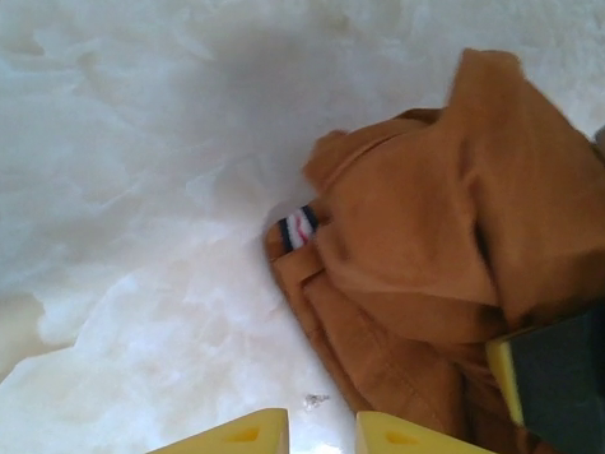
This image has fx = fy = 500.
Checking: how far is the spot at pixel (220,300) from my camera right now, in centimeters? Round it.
Roughly 21 cm from the viewpoint.
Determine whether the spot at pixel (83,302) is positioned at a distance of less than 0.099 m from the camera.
no
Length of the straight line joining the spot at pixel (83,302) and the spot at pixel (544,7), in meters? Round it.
Somewhere around 0.38 m.
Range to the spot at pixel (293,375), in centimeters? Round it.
Depth: 22 cm.
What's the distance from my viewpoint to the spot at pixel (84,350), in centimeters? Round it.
18 cm, roughly.
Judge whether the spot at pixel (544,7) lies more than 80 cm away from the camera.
no
